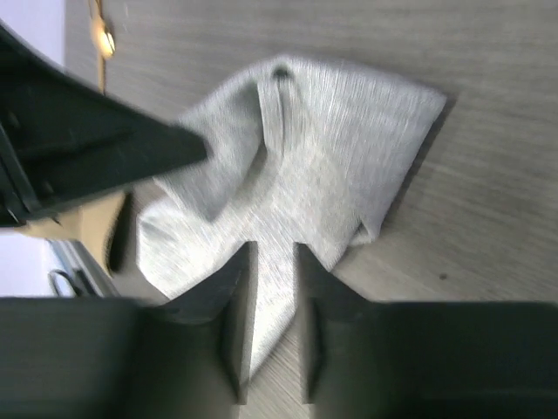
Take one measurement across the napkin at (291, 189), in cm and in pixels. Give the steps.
Physical size: about 11.0 cm
Endpoints: (197, 105), (353, 245)
Size in pixels = sqrt((353 - 197)^2 + (245 - 105)^2) = 210 px
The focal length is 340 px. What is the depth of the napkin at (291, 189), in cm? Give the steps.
Depth = focal length * physical size / size in pixels = 340 * 11.0 / 210 = 17.8 cm
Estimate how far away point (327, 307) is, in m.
0.077
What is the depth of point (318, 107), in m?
0.160
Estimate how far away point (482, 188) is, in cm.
13.7
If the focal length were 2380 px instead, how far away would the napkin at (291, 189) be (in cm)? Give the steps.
Depth = focal length * physical size / size in pixels = 2380 * 11.0 / 210 = 124.7 cm
